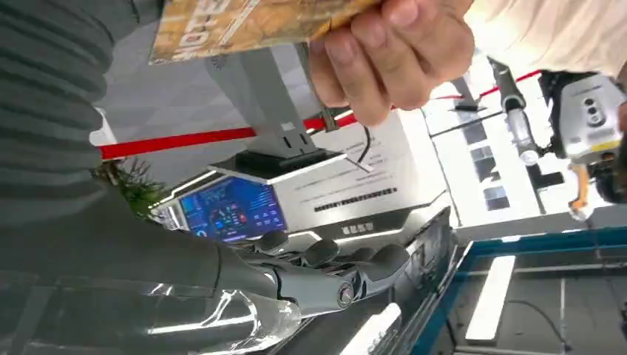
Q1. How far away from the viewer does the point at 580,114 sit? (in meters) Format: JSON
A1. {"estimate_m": 1.43}

